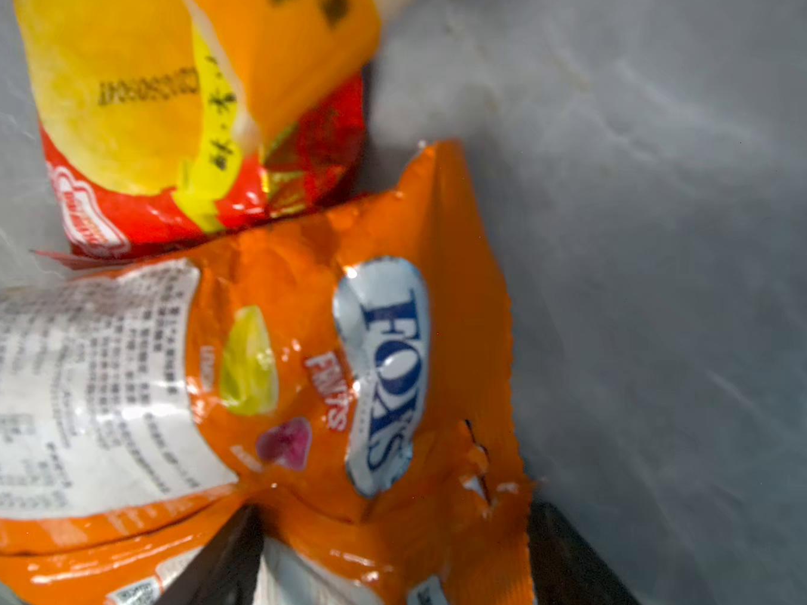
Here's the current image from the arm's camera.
Question: Answer false or true: the orange packet located at (307, 371) is to the left of the yellow circle located at (181, 105).
Answer: False

Question: In image pixel coordinates, with x growing rightward, does the orange packet located at (307, 371) have a larger x value than the yellow circle located at (181, 105)?
Answer: Yes

